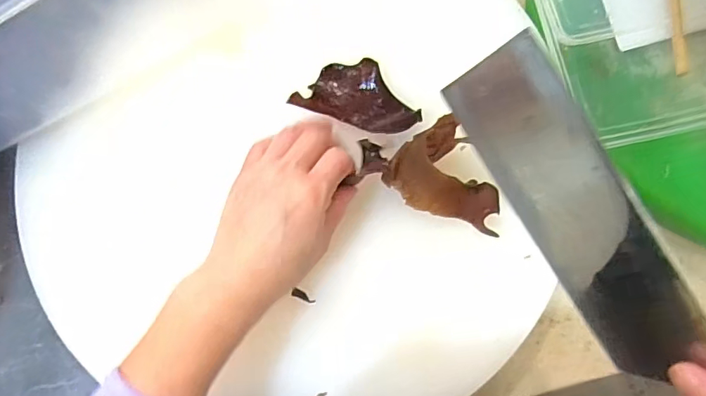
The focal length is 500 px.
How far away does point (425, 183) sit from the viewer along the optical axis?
35.8 cm

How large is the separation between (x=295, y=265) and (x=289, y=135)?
87mm

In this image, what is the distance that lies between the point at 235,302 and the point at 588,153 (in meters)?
0.203

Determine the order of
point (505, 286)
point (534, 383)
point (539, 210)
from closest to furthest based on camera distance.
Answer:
1. point (539, 210)
2. point (505, 286)
3. point (534, 383)

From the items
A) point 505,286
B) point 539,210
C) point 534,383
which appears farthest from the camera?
point 534,383

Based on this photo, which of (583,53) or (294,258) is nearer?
(294,258)

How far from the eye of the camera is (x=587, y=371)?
1.271ft

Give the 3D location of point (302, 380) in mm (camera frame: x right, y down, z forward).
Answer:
(-37, 133, 364)

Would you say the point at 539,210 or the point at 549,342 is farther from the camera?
the point at 549,342

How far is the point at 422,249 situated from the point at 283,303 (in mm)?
109

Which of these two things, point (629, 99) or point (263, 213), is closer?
point (263, 213)

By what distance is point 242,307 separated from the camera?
29.3cm

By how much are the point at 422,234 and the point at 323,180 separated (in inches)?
3.88

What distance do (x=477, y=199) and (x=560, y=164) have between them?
0.361 ft

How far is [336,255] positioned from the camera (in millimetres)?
369

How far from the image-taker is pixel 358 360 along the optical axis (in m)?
0.374

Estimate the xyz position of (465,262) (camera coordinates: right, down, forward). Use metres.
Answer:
(0.082, 0.047, 0.364)

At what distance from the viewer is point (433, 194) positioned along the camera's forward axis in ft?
1.179

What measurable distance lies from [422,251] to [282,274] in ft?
0.378

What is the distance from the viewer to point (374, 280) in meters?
0.374

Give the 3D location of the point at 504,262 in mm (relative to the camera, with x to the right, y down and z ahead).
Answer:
(108, 46, 356)

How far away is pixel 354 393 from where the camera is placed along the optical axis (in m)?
0.372

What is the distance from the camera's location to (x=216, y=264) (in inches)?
11.79
